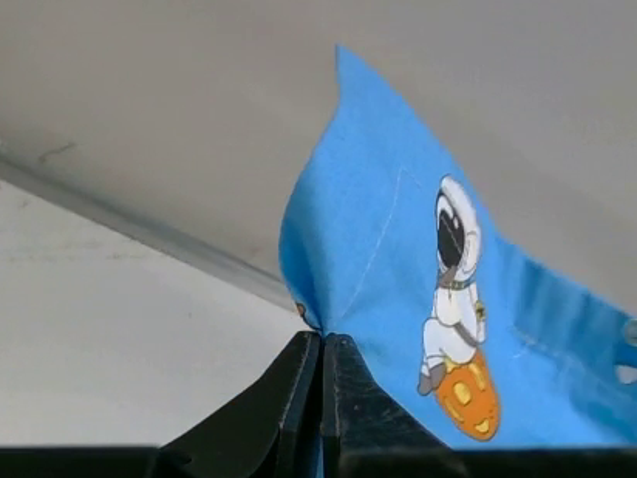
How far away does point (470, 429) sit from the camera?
17.2 centimetres

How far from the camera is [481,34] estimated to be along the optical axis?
511 millimetres

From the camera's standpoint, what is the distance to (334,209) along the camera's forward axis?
0.155m

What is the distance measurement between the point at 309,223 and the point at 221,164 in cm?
49.6

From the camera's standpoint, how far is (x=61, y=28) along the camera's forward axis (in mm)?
552

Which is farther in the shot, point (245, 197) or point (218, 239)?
point (218, 239)

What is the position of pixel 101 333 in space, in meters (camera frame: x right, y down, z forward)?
(-0.205, 0.090, 0.575)

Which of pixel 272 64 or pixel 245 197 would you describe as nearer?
pixel 272 64

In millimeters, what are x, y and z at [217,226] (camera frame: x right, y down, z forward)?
(-113, -13, 689)

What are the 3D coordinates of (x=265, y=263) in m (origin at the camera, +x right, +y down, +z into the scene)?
(-0.063, 0.030, 0.721)

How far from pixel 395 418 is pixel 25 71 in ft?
1.970

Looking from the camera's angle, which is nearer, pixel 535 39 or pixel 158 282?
pixel 535 39

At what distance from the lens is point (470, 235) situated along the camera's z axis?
19.6cm

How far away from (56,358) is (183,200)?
0.214m

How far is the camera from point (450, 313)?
18.1 centimetres

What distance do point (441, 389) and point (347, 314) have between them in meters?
0.041

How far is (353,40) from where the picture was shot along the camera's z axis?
52.9 cm

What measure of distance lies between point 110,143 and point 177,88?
0.102 meters

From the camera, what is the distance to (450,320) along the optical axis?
7.09 inches

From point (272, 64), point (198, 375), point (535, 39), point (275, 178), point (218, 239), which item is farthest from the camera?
point (218, 239)

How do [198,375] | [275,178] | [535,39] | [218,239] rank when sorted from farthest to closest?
[218,239] > [275,178] > [198,375] > [535,39]

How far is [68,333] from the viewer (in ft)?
1.834

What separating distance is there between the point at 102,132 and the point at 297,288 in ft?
1.731
